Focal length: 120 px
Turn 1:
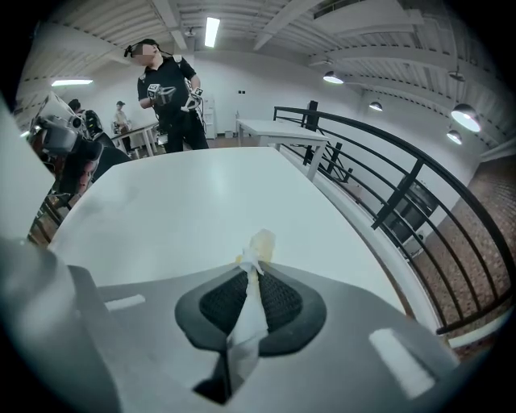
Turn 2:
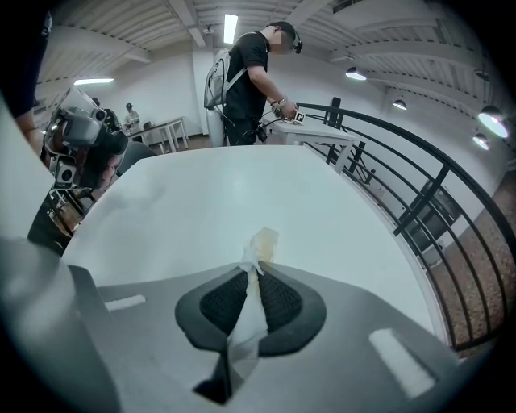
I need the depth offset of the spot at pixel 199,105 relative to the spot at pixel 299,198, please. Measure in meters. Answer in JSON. {"value_m": 2.431}
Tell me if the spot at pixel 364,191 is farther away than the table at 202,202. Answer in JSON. {"value": true}
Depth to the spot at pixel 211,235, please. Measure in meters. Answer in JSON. {"value_m": 0.132}
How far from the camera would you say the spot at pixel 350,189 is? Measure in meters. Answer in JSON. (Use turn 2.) {"value_m": 0.201}
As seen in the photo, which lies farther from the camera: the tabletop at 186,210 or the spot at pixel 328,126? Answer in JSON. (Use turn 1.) {"value": "spot at pixel 328,126"}
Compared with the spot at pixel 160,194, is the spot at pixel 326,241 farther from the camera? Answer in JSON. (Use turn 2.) {"value": false}
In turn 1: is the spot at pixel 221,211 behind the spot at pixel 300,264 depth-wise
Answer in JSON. {"value": true}
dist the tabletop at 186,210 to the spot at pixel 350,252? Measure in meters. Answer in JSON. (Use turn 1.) {"value_m": 0.219}
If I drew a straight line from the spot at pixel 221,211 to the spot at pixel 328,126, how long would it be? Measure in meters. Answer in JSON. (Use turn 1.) {"value_m": 5.454}
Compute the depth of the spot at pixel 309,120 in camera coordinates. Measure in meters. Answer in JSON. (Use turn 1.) {"value_m": 2.642}
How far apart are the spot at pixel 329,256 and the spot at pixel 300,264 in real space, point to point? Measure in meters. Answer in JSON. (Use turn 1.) {"value_m": 0.037}
